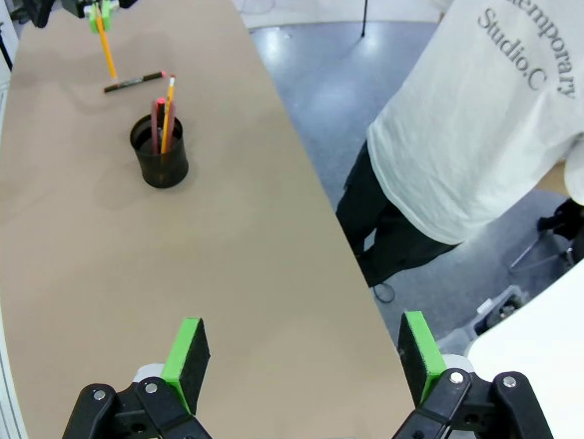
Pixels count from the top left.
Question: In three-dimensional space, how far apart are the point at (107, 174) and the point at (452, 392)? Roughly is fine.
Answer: about 63 centimetres

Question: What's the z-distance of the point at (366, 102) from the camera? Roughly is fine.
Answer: about 202 centimetres

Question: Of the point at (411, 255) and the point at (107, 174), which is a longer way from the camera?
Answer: the point at (411, 255)

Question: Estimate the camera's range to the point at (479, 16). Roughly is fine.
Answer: about 41 centimetres

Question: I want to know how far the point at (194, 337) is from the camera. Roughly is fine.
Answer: about 12 centimetres

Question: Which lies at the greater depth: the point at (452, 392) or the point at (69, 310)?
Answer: the point at (69, 310)

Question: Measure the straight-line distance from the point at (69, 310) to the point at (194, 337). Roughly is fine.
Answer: about 48 centimetres

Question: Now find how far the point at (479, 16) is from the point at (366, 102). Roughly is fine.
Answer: about 167 centimetres

